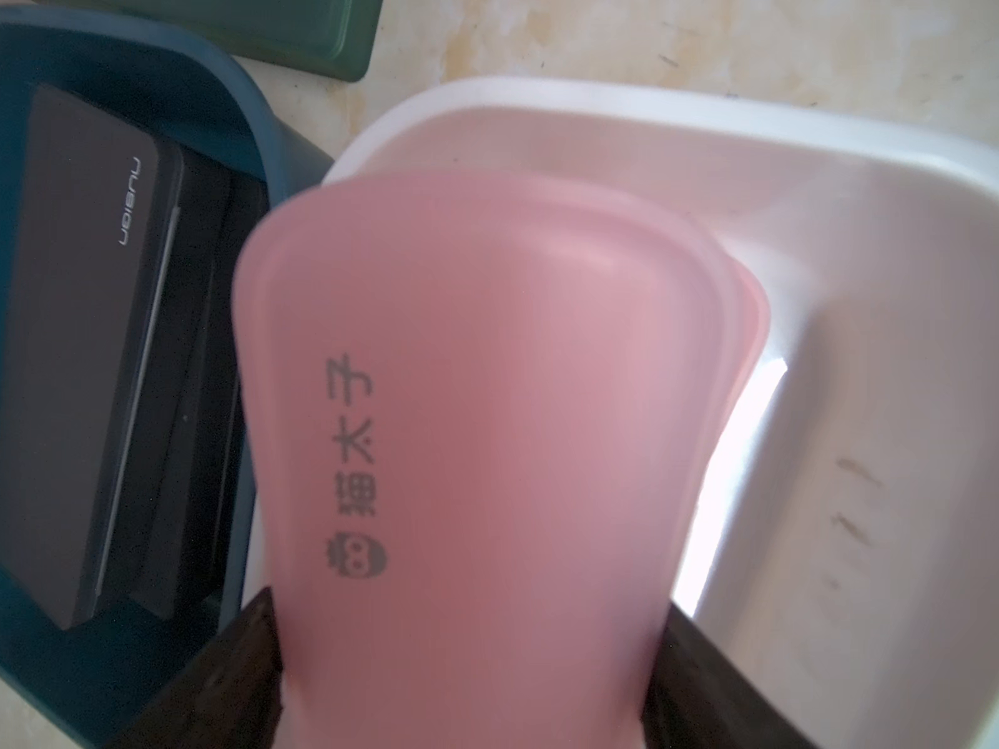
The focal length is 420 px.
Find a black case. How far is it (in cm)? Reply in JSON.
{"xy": [123, 198], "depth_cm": 13.2}
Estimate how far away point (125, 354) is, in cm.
14.1
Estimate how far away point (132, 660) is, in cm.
19.0
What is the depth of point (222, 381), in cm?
17.2
